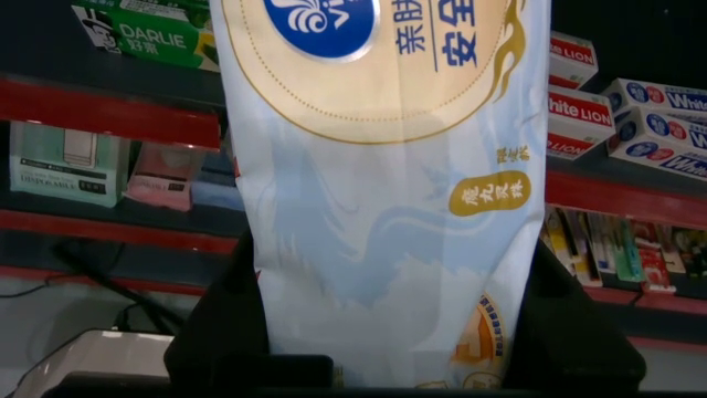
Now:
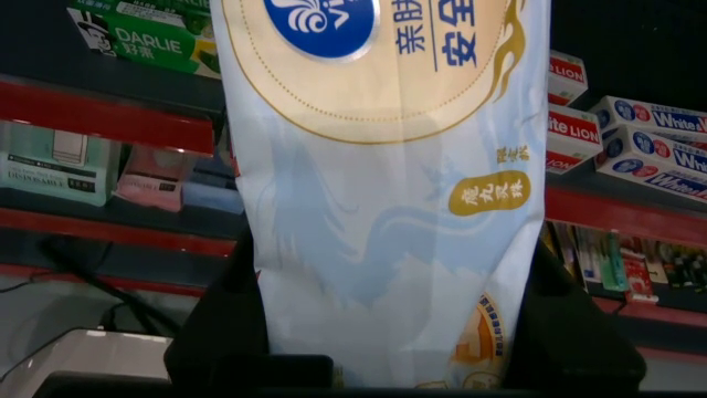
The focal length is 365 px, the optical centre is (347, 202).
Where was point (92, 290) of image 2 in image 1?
[106, 291]
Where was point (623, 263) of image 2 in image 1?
[638, 253]
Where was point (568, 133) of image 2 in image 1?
[579, 116]
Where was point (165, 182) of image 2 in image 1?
[174, 182]
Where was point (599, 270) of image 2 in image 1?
[613, 260]
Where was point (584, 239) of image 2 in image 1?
[597, 229]
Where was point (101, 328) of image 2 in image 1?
[115, 329]
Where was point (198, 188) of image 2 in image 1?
[206, 187]
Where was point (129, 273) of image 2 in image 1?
[142, 274]
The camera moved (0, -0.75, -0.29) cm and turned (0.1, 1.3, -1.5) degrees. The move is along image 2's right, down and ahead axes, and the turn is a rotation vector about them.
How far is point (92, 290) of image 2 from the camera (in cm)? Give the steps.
Same point in image 1: (106, 291)
Lens distortion: small
With the camera's turn undone = (106, 291) rotated by (-0.1, -1.3, 1.5) degrees = (92, 287)
Disparity in y = 287 - 290 = -3 px, too small to triangulate
Estimated depth ≈ 106.8 cm
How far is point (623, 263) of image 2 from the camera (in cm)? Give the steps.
Same point in image 1: (638, 253)
Lens distortion: small
With the camera's turn undone = (638, 253) rotated by (-0.1, -1.3, 1.5) degrees = (623, 260)
Disparity in y = 260 - 263 = -3 px, too small to triangulate
Estimated depth ≈ 86.1 cm
